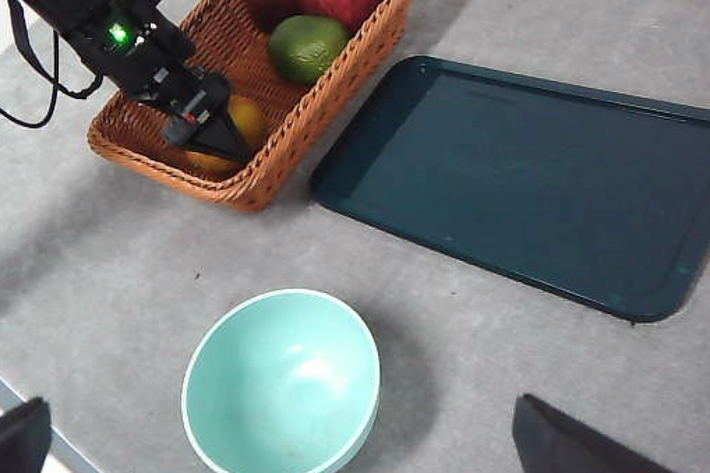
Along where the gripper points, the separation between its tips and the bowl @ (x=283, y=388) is 24.7 centimeters.
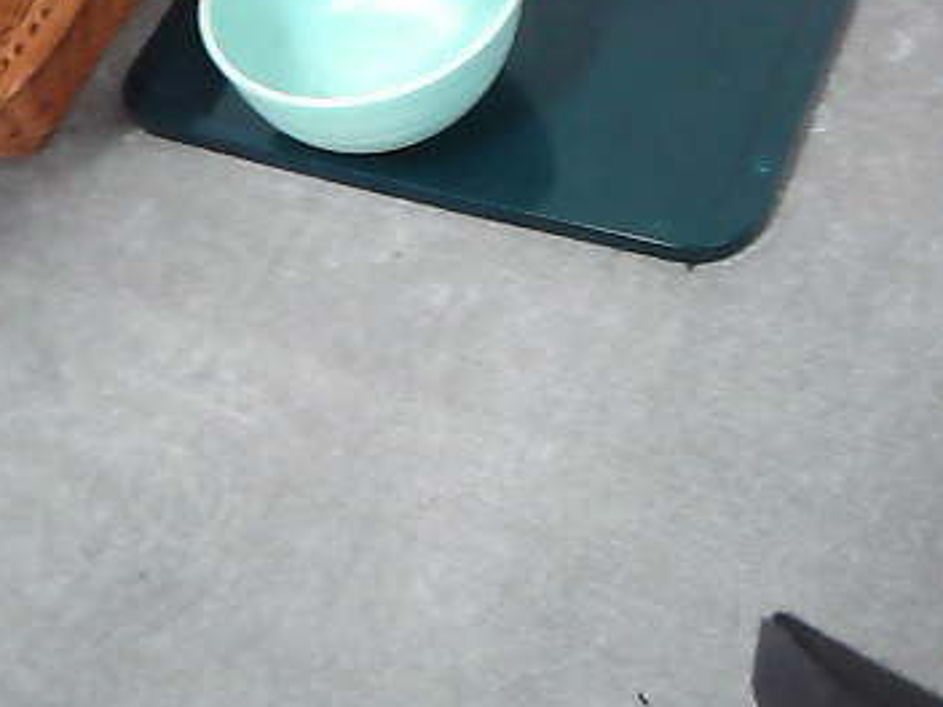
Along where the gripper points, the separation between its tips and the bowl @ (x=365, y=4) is 40.8 centimeters.
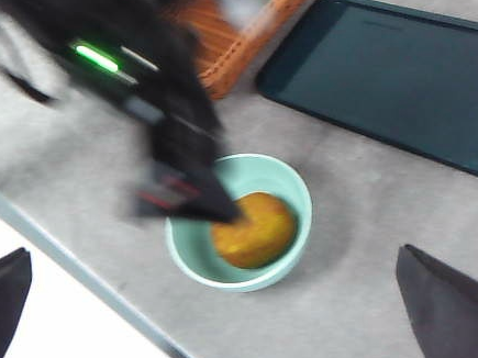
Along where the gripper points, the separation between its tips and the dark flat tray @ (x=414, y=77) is 37.2 centimeters.
